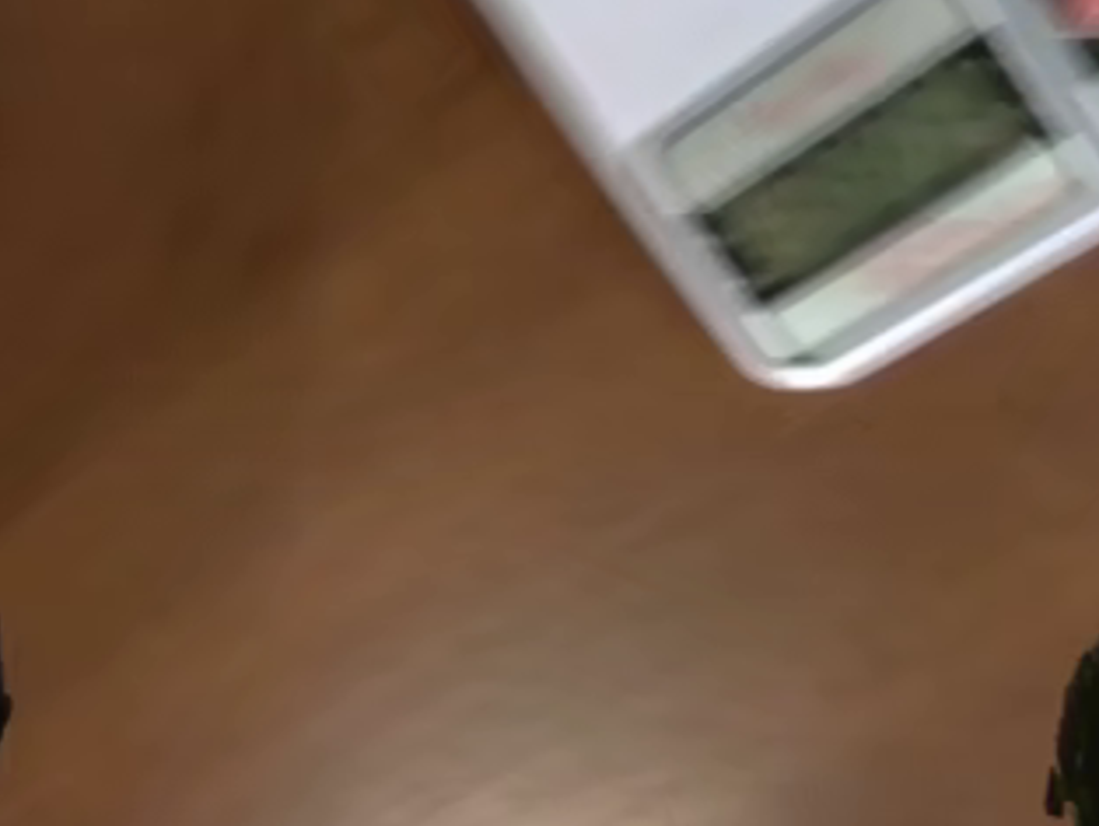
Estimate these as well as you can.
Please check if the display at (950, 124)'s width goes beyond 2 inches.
no
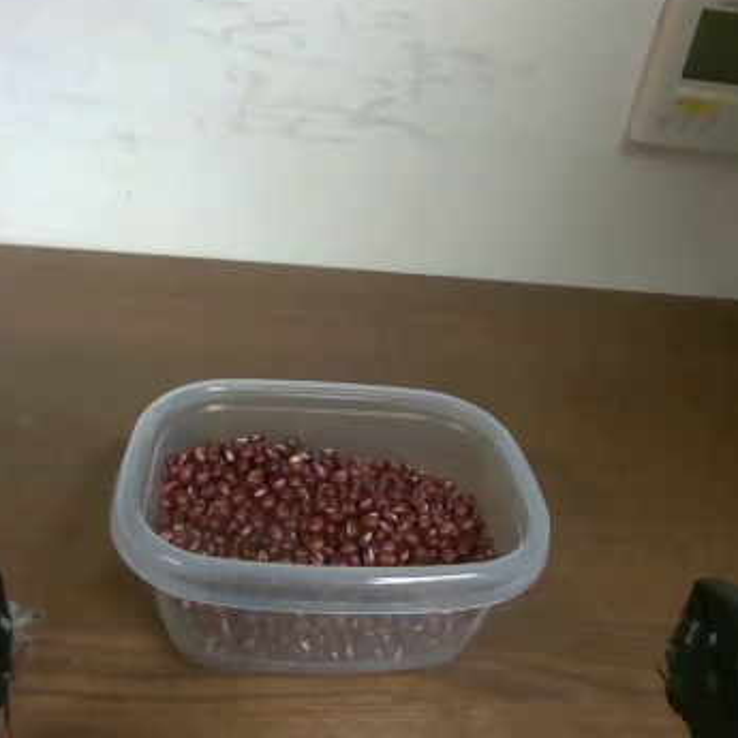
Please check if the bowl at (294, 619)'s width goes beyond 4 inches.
yes
